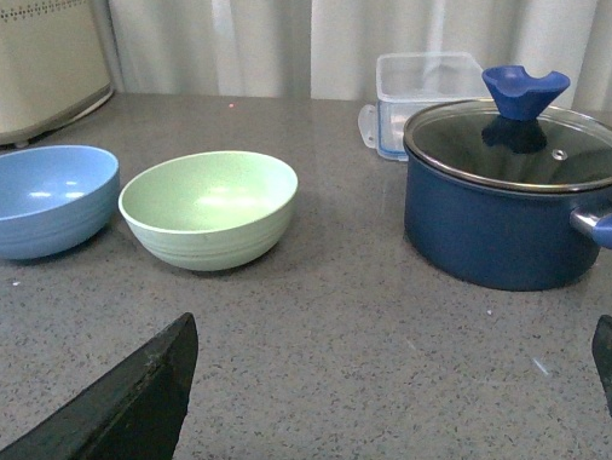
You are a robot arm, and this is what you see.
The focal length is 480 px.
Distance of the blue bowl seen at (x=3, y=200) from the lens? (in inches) 16.5 inches
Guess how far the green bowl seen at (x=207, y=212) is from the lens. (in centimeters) 42.4 centimeters
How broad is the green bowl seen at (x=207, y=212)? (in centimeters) 12.4 centimeters
